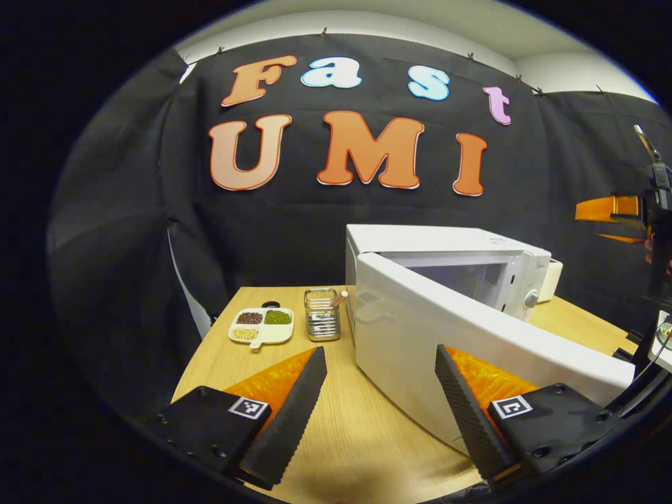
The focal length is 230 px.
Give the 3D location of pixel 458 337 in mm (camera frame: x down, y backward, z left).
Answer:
(86, -161, -104)

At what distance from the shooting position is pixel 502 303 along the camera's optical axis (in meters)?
0.373

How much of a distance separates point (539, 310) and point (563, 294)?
57.3 cm

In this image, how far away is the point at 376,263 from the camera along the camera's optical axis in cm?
28.7

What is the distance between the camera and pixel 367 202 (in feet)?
2.542

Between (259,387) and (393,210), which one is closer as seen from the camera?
(259,387)

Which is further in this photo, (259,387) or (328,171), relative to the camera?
(328,171)

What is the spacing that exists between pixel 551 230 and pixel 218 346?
150.8 cm

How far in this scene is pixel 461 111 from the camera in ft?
2.183

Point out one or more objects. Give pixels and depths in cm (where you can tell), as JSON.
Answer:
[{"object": "wire basket", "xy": [323, 314]}, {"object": "white microwave", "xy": [448, 242], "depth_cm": 38.9}, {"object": "wooden table", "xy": [349, 434]}]

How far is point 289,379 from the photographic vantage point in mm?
104

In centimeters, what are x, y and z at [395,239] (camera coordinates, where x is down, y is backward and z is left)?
(-2.9, -41.9, -11.5)

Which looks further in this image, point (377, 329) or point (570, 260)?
point (570, 260)

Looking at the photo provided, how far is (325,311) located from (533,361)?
443 millimetres

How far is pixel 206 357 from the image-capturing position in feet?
1.279

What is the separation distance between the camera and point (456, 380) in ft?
0.289

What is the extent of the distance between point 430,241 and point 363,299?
0.192 m

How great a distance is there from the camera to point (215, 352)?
0.412 m
